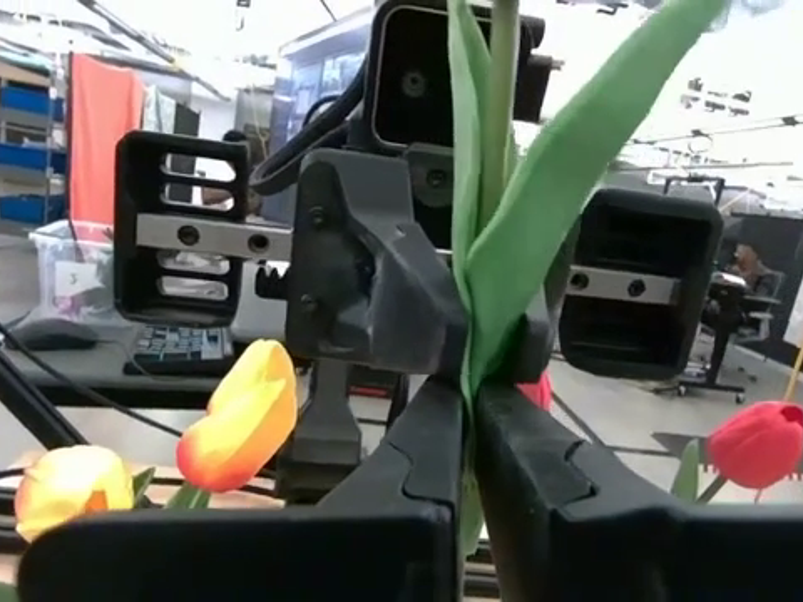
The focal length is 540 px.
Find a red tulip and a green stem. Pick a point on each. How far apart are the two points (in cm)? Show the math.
Red tulip: at (758, 442), depth ≈ 25.8 cm
Green stem: at (501, 77), depth ≈ 10.0 cm
Gap across the image ≈ 18.6 cm
Depth gap = 25.8 - 10.0 = 15.8 cm
Total distance = sqrt(gap across the image^2 + depth gap^2) = sqrt(18.6^2 + 15.8^2) = 24.4 cm
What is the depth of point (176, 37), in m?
4.574
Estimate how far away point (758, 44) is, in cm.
440.8
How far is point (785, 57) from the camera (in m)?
4.306
